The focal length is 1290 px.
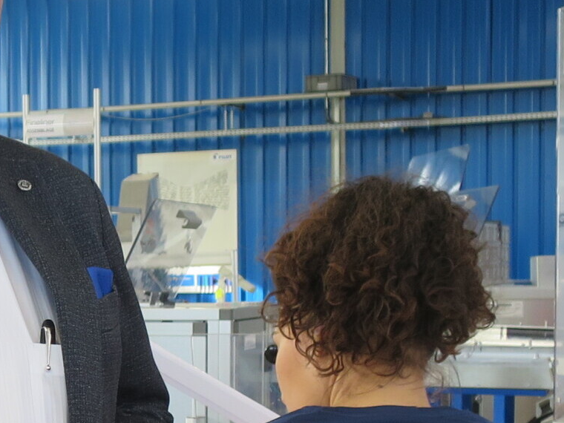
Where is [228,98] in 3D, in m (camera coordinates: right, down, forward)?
(-0.56, -1.16, 13.45)

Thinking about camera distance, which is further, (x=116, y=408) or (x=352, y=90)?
(x=352, y=90)

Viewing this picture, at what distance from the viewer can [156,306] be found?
5096 mm

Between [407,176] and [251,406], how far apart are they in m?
0.61

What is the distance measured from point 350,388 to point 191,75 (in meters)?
12.1

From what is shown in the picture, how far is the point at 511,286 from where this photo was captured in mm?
8283

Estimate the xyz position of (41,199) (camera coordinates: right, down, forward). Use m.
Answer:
(-0.23, -0.01, 1.25)

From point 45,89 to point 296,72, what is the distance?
8.95ft

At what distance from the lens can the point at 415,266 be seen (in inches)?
66.4

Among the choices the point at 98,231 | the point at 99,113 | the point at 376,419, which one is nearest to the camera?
the point at 98,231

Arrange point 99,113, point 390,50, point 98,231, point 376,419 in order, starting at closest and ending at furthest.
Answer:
point 98,231 → point 376,419 → point 99,113 → point 390,50

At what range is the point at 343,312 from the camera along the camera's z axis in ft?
5.46

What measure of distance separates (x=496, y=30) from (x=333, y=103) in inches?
64.0

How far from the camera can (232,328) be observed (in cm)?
483

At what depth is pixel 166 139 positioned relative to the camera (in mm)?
13607

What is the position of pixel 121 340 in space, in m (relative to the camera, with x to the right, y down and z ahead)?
(-0.16, 0.13, 1.31)

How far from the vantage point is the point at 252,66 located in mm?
13482

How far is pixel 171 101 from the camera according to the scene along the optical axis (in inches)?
536

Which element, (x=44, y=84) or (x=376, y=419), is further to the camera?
(x=44, y=84)

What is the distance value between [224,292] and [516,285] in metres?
1.81

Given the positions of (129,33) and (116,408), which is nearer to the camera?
(116,408)

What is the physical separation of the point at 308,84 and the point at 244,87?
2.75 feet

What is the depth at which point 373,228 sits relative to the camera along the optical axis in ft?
5.57
